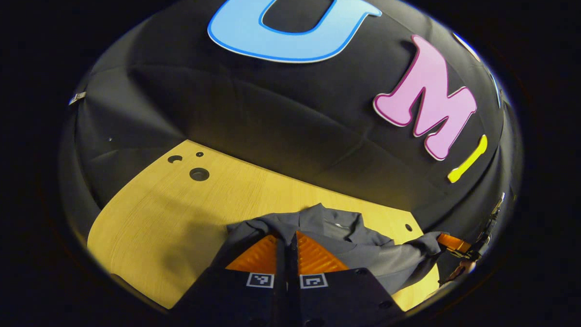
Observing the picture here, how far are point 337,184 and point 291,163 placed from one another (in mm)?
166

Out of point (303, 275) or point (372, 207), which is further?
point (372, 207)

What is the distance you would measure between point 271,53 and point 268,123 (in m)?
0.169

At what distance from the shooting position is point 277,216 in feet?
1.089

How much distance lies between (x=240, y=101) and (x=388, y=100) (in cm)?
30.8

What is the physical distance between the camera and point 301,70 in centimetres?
23.5

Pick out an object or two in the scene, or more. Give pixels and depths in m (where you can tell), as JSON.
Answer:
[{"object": "garment", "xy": [366, 258]}, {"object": "bench", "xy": [173, 214], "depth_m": 0.228}]

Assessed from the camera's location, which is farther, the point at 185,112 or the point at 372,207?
the point at 372,207

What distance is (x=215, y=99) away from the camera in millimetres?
281

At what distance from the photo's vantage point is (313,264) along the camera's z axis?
0.081 metres

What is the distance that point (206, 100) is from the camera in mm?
281

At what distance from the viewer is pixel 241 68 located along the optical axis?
232 mm

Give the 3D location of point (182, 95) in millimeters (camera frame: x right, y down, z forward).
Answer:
(-252, -184, 266)

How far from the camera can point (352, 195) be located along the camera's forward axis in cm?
48.8

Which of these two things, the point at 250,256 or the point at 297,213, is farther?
the point at 297,213

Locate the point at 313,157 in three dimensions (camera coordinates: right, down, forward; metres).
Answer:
(0.058, -0.018, 0.380)

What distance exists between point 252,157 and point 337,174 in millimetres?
238

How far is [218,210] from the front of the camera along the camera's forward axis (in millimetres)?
288
